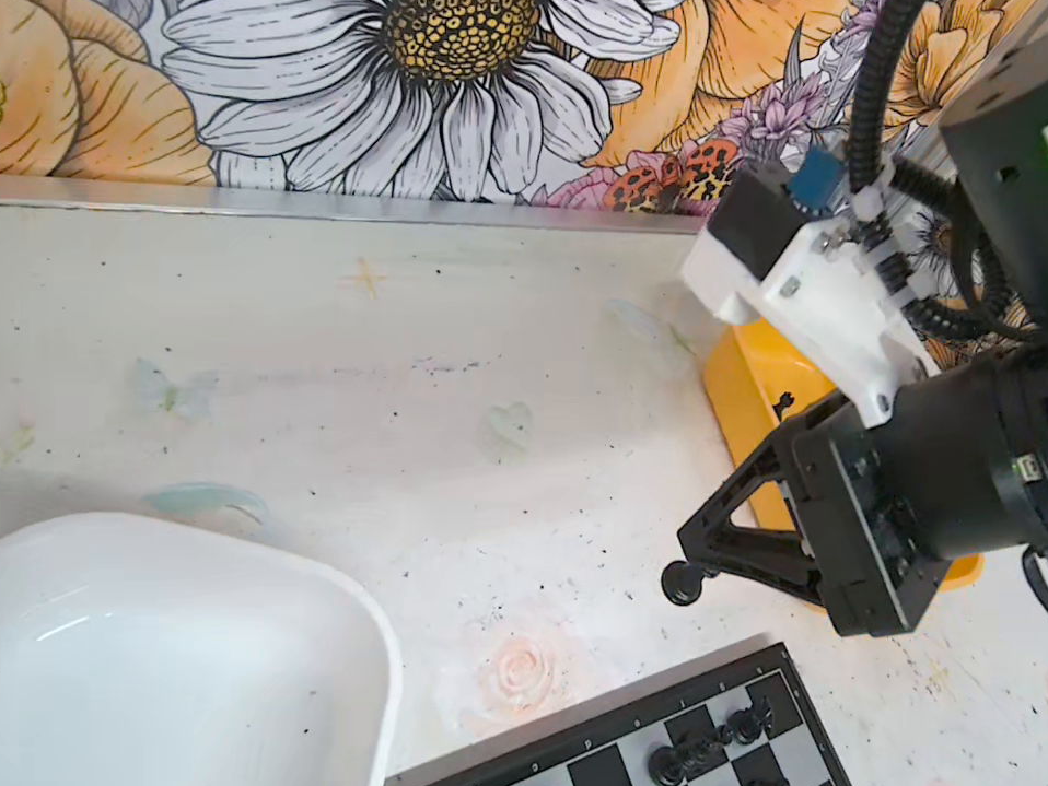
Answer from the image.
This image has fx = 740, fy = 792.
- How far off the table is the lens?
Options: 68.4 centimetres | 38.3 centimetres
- 38.3 centimetres
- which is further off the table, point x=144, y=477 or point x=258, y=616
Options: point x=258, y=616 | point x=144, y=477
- point x=258, y=616
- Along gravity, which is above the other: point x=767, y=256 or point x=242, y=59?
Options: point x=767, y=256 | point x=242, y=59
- point x=767, y=256
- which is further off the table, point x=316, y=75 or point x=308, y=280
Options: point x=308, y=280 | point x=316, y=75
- point x=316, y=75
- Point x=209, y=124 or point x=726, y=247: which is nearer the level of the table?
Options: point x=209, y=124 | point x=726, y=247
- point x=209, y=124
